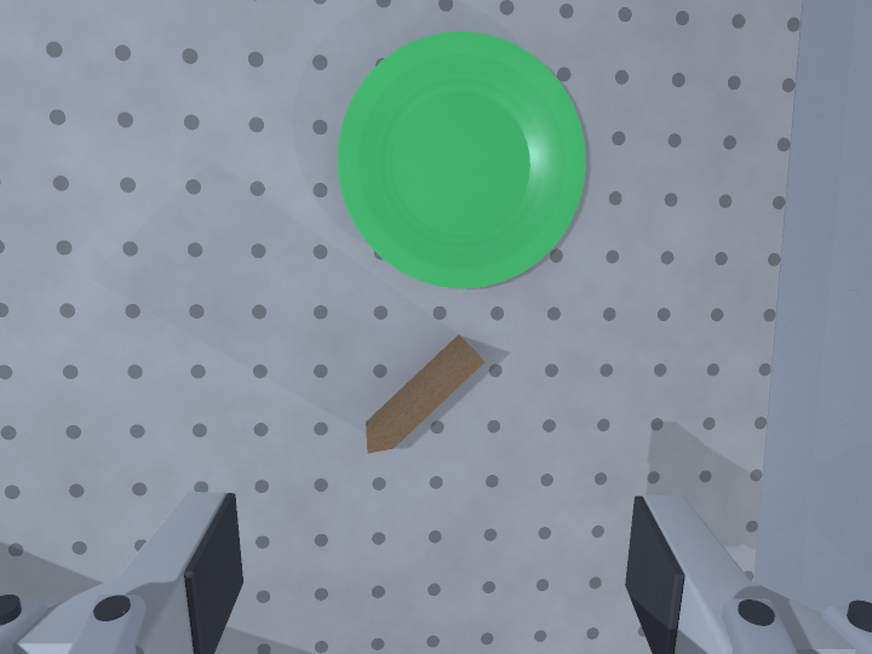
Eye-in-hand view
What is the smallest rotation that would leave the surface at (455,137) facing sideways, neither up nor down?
around 90°
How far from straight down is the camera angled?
around 10°
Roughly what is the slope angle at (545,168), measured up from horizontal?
around 21°
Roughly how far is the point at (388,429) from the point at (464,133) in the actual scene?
around 0.235 m
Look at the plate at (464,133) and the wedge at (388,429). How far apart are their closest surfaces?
around 0.038 m
